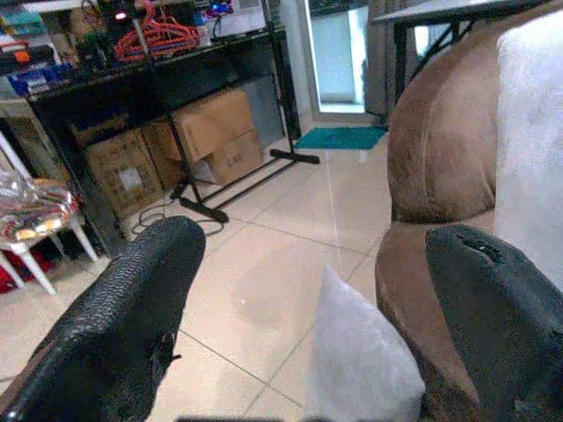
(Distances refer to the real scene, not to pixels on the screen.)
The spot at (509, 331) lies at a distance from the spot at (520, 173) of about 0.323 meters.
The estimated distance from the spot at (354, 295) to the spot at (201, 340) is 0.627 meters.
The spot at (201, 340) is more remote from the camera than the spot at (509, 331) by 0.982 meters.
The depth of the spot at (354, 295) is 0.599 meters.
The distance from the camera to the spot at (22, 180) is 1.239 meters.
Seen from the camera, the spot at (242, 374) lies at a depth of 0.928 meters.
